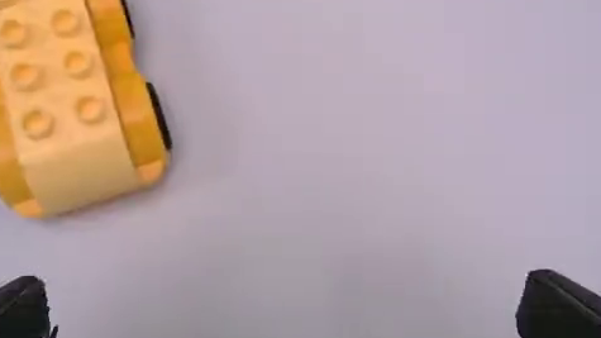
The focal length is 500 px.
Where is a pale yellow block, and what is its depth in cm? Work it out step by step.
Position in the image: (52, 79)
Edge pixels: (4, 94), (103, 63)
Apparent size = √((103 − 4)² + (94 − 63)²) = 104 px
Real size ≈ 3.2 cm
Depth = focal length × real size / apparent size = 500 × 3.2 / 104 = 15.4 cm
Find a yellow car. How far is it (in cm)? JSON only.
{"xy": [72, 129], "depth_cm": 15.7}
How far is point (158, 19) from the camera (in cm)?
21.4
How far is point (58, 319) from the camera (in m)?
0.17
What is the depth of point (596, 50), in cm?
24.9
